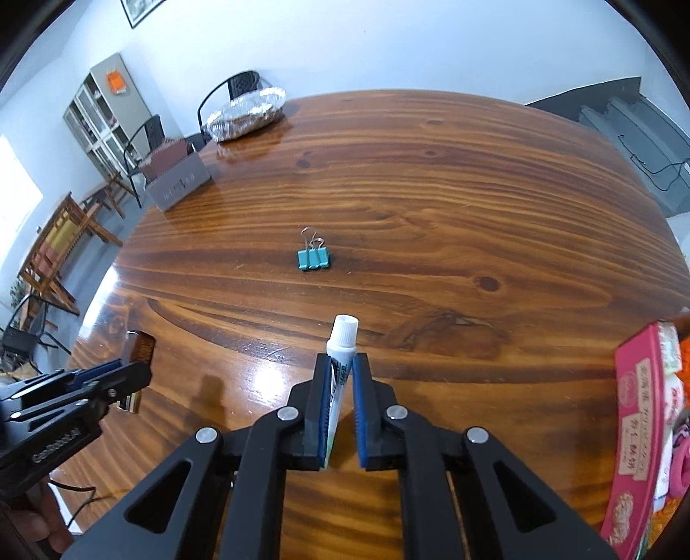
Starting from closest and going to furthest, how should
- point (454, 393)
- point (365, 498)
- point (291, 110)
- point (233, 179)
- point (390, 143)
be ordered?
1. point (365, 498)
2. point (454, 393)
3. point (390, 143)
4. point (233, 179)
5. point (291, 110)

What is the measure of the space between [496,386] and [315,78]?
1.971m

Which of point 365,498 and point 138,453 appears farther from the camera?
point 138,453

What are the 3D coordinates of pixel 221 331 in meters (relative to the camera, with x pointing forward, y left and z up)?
(0.215, 0.103, -0.033)

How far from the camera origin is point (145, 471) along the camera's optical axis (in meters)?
0.153

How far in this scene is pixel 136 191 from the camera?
2.158m

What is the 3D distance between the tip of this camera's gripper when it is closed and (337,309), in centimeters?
7.9

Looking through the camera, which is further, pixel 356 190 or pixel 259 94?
pixel 259 94

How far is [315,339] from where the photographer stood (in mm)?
195

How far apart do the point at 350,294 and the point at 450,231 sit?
109 mm

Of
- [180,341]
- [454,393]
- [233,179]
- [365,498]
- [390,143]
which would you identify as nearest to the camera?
[365,498]

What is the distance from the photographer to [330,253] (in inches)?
9.25

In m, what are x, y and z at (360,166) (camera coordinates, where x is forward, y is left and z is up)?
(0.299, -0.025, 0.157)

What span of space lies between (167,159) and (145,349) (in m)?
0.324

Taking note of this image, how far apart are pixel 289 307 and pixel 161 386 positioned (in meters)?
0.149

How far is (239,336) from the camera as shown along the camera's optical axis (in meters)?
0.209

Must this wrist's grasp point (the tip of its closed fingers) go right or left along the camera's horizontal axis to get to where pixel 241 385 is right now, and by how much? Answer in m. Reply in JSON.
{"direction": "left", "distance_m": 0.077}

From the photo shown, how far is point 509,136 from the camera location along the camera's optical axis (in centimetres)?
29.9

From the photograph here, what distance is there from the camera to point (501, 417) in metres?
0.138

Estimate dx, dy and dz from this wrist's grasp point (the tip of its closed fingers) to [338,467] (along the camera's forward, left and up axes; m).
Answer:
(0.015, 0.002, -0.075)

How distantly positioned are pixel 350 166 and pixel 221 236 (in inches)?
7.07

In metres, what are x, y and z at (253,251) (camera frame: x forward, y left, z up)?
(0.257, 0.087, 0.043)

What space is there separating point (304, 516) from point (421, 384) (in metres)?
0.122

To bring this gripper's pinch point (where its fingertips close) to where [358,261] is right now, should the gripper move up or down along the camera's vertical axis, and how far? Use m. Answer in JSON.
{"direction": "up", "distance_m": 0.064}

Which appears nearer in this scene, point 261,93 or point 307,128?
point 307,128

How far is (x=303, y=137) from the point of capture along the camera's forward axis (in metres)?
0.379

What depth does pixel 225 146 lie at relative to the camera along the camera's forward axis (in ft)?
1.468
